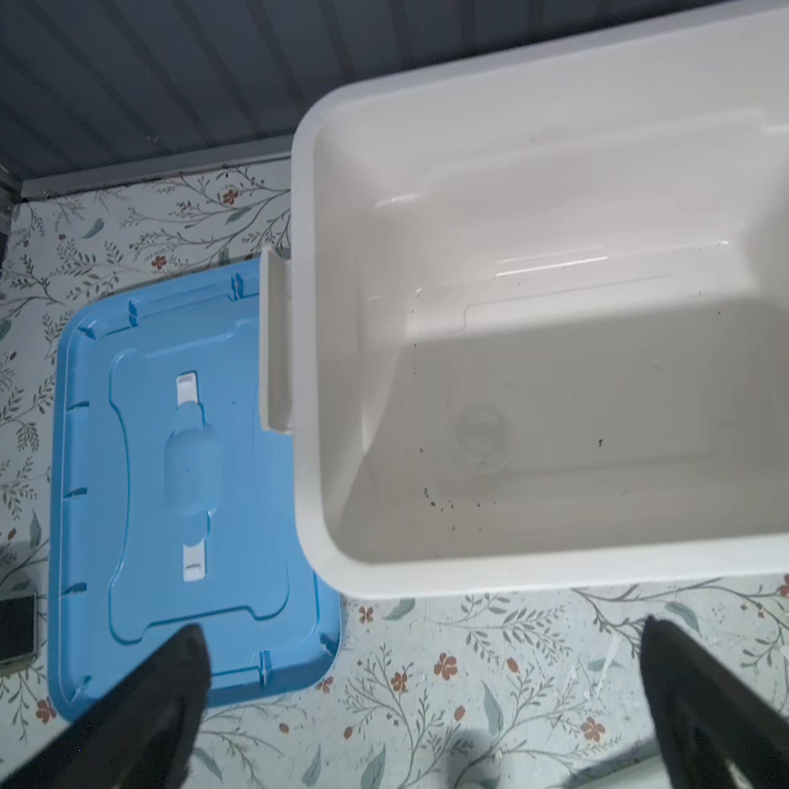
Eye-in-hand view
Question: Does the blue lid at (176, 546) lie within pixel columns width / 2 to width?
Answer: no

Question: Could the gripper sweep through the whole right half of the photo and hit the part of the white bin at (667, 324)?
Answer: yes

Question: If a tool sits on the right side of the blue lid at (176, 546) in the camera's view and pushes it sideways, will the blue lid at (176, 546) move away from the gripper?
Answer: yes

